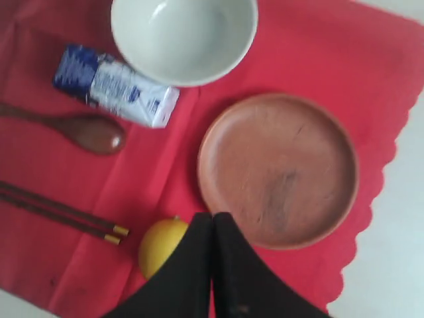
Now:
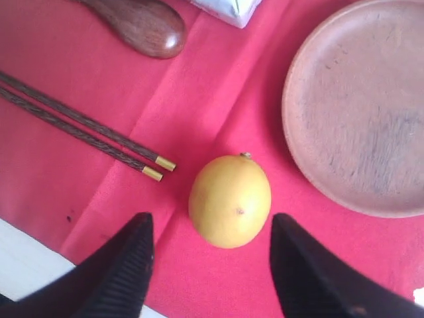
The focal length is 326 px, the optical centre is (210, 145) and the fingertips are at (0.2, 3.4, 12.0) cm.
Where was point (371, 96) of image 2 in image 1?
[261, 162]
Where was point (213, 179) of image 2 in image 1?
[149, 240]
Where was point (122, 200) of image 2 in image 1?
[91, 263]
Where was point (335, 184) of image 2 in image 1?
[247, 230]
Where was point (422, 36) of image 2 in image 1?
[287, 119]
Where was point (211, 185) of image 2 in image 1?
[150, 245]
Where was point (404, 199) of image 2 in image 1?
[300, 234]
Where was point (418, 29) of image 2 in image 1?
[283, 115]
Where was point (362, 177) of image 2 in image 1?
[266, 222]
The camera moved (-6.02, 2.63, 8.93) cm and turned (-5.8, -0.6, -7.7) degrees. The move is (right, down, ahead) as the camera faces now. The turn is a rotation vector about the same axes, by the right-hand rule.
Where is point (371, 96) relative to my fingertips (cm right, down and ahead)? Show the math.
In image 1: (261, 162)
Lens distortion: small
With the camera's turn undone = (261, 162) rotated by (5.8, 0.6, 7.7) degrees = (264, 136)
Parallax in x = 264 - 371 = -107 px
Pixels from centre = 264 - 210 = 54 px
Depth = (focal length · move right - pixels from centre · move ahead) / parallax = (326 · (-6.02) - 54 · 8.93) / (-107) = (-1962.52 - 482.22) / (-107) = -2444.74 / (-107) = 22.8 cm
Right of the camera = (x - centre x) · depth / focal length = (371 - 210) · 22.8 / 326 = 11.3 cm
Down from the camera = (y - centre y) · depth / focal length = (96 - 145) · 22.8 / 326 = -3.4 cm
From the fingertips = (right, down, depth) - fingertips = (11.3, -3.4, 22.8) - (0.2, 3.4, 12.0) = (11.1, -6.8, 10.8) cm
Would closing now pinch that exact spot? no
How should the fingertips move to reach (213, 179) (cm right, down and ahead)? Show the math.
In image 1: (149, 240)
Lens distortion: small
With the camera's turn undone = (149, 240) rotated by (5.8, 0.6, 7.7) degrees = (144, 197)
Parallax in x = 144 - 213 = -69 px
Pixels from centre = 144 - 210 = -66 px
Depth = (focal length · move right - pixels from centre · move ahead) / parallax = (326 · (-6.02) - (-66) · 8.93) / (-69) = (-1962.52 - (-589.38)) / (-69) = -1373.14 / (-69) = 19.9 cm
Right of the camera = (x - centre x) · depth / focal length = (213 - 210) · 19.9 / 326 = 0.2 cm
Down from the camera = (y - centre y) · depth / focal length = (179 - 145) · 19.9 / 326 = 2.1 cm
From the fingertips = (right, down, depth) - fingertips = (0.2, 2.1, 19.9) - (0.2, 3.4, 12.0) = (0.0, -1.3, 7.9) cm
Would closing now pinch that exact spot? no
